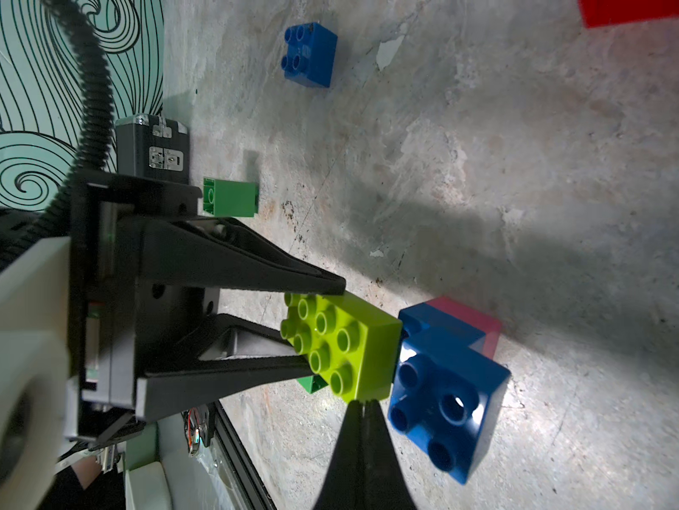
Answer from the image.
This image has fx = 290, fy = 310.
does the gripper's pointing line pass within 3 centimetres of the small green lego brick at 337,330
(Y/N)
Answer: Y
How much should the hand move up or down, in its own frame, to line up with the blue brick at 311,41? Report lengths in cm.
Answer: 12.0 up
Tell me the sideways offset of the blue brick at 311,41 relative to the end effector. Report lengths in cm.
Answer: 3.3 to the left
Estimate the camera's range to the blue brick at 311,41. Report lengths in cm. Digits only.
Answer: 19.2
